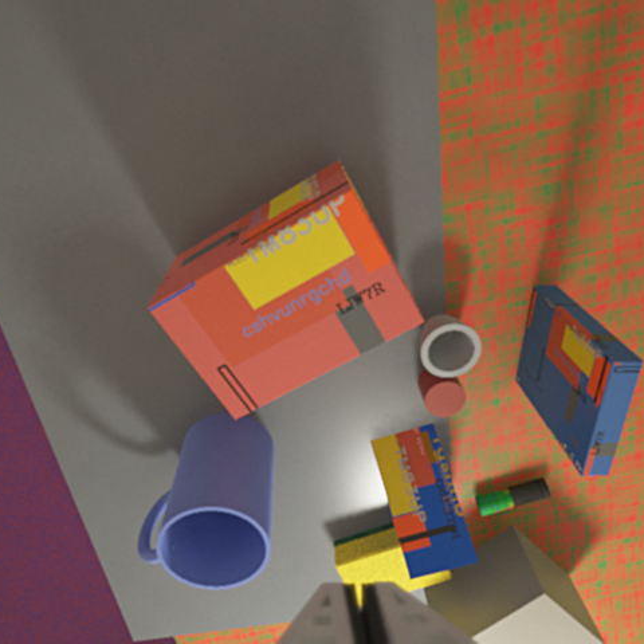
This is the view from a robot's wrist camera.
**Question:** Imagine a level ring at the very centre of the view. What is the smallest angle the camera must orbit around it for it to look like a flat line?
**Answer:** Around 64 degrees.

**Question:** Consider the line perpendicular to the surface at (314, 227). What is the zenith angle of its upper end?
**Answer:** Around 0 degrees.

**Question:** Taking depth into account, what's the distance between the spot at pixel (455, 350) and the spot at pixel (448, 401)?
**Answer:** Around 4.2 centimetres.

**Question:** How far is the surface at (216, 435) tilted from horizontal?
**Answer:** Around 90 degrees.

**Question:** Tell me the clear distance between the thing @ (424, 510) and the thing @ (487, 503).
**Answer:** Around 2.0 centimetres.

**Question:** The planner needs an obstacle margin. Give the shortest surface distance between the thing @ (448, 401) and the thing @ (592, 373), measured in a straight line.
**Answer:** Around 5.0 centimetres.

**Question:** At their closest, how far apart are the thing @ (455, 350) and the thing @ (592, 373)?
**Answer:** Around 4.7 centimetres.

